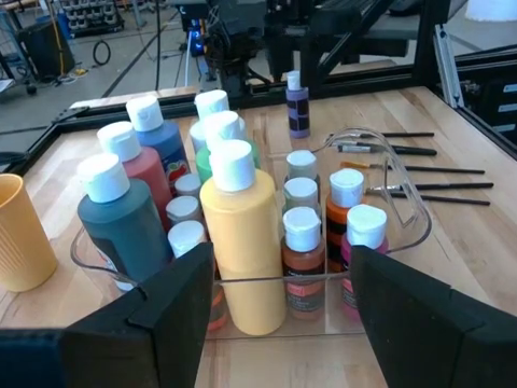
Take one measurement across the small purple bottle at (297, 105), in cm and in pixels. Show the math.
Physical size ≈ 10.2 cm
Edge pixels: (296, 70), (298, 137)
Size in pixels = √((298 - 296)² + (137 - 70)²) = 67 px
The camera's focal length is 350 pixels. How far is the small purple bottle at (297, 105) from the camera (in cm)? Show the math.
Depth = focal length · physical size / size in pixels = 350 · 10.2 / 67 = 53.3 cm
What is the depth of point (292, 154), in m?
0.321
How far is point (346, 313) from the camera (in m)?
0.267
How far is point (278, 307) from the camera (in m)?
0.269
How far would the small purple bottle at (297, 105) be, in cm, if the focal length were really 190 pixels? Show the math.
Depth = focal length · physical size / size in pixels = 190 · 10.2 / 67 = 28.9 cm
